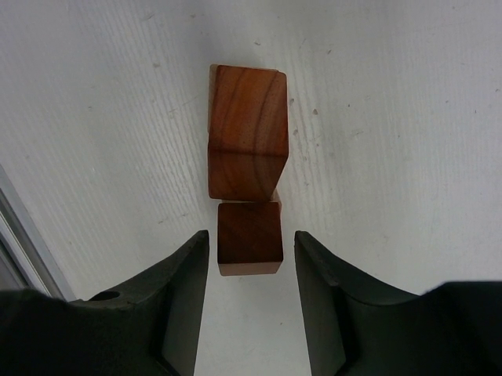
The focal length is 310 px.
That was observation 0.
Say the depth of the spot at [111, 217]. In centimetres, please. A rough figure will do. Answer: around 19 cm
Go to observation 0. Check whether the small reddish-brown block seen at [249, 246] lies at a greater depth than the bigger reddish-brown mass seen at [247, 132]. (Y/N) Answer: Y
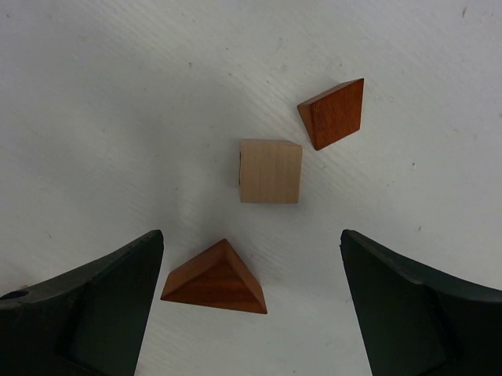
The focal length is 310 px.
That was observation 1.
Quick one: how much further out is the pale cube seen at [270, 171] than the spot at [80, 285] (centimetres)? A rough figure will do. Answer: around 7 cm
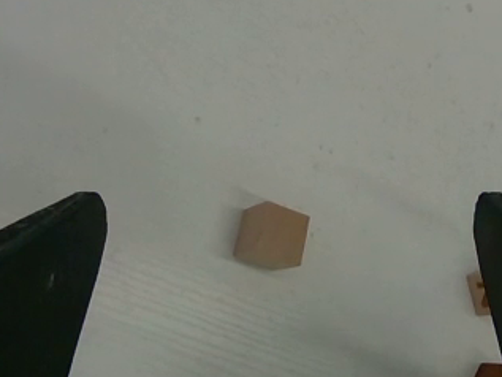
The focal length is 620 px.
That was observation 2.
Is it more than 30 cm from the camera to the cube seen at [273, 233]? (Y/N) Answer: Y
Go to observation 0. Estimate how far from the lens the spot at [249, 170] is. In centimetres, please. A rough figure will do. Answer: around 13 cm
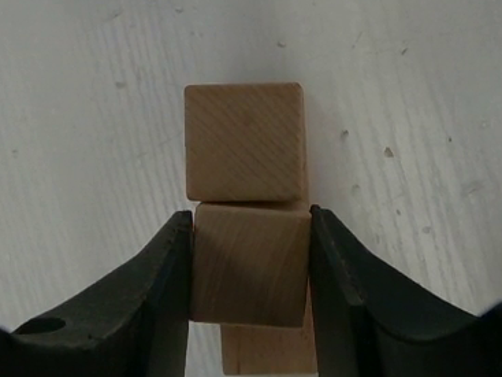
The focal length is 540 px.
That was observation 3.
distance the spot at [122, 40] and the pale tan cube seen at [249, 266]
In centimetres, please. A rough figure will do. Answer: around 9 cm
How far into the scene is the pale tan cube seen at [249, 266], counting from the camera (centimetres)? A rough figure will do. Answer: around 14 cm
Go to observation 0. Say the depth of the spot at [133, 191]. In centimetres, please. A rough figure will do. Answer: around 19 cm
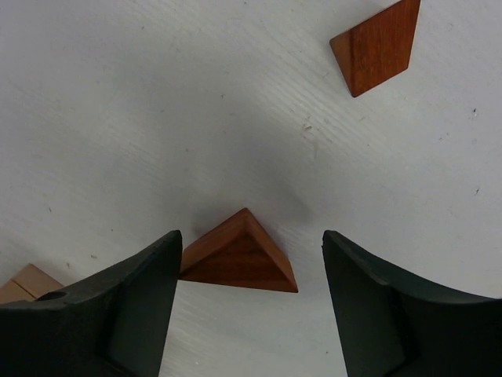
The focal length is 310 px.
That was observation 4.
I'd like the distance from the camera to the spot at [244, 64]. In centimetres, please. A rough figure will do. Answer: around 14 cm
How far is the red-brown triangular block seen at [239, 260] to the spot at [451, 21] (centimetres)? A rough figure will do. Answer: around 15 cm
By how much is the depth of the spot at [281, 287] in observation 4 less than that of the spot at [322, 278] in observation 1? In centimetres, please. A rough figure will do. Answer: 5 cm
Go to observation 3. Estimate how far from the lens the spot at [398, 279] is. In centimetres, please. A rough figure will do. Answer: around 10 cm
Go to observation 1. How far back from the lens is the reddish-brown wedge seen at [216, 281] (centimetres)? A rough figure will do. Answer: around 16 cm
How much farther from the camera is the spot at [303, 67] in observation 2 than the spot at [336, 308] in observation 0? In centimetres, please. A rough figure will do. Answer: 35 cm
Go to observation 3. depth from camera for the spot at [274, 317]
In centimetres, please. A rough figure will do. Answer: around 15 cm
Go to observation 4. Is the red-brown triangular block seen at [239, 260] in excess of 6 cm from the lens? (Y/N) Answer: Y
